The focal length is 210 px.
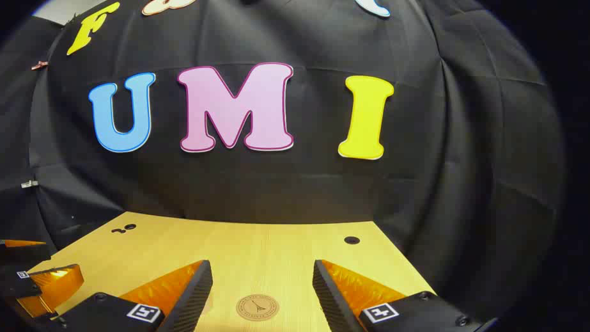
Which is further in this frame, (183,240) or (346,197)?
(346,197)

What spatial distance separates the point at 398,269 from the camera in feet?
1.31

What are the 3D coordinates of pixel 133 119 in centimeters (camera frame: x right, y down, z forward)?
(-52.0, -18.6, 50.7)

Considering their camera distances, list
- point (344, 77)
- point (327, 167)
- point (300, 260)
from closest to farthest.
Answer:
point (300, 260) → point (344, 77) → point (327, 167)

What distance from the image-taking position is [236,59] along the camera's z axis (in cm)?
51.0

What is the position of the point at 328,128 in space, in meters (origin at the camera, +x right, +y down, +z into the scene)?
(0.106, -0.130, 0.613)

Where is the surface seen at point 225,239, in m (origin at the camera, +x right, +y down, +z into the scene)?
(-0.207, 0.257, 0.566)

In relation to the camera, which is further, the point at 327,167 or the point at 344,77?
the point at 327,167

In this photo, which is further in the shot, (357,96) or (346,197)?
(346,197)

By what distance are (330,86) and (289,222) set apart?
53.5 centimetres

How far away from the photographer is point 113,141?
1.680ft

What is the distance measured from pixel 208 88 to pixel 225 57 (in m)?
0.12

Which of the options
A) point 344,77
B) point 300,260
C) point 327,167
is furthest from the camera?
point 327,167

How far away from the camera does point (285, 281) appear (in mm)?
390

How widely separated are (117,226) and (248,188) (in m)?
0.55

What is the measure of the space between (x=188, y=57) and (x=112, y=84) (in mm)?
310

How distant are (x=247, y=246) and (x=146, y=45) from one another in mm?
808

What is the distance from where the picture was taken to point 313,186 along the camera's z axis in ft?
2.20

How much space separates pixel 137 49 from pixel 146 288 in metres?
0.77

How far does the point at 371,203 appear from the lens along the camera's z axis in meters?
0.71

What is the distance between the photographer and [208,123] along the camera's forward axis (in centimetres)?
56.4

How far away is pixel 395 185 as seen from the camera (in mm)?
688

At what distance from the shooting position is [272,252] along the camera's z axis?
0.51 meters
